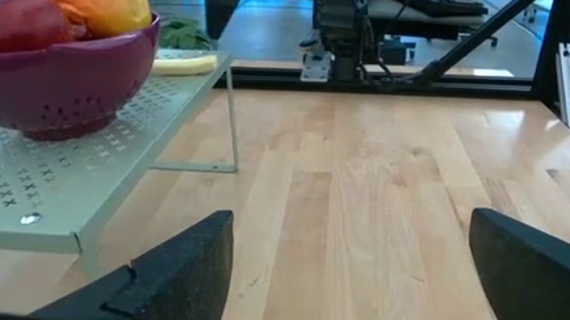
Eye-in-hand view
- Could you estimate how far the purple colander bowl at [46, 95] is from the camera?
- approx. 24.1 cm
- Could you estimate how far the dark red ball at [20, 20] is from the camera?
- approx. 22.5 cm
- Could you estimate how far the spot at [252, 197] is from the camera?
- approx. 49.8 cm
